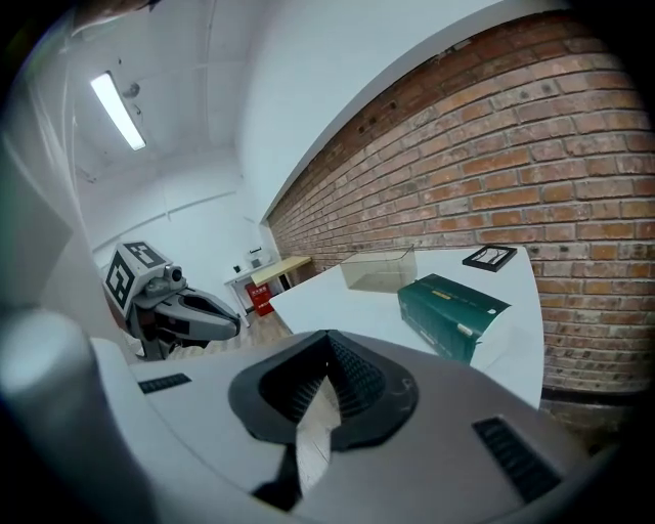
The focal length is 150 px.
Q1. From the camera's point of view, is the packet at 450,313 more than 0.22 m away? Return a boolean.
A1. false

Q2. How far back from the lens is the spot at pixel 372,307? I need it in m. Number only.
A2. 0.36

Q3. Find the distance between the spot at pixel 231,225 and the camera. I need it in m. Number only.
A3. 2.37

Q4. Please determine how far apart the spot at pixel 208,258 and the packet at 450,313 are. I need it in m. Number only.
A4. 2.92

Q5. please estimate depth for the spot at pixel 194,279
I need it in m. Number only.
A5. 2.05

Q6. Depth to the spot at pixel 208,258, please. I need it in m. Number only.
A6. 2.17

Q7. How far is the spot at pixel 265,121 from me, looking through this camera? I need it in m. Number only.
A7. 1.06

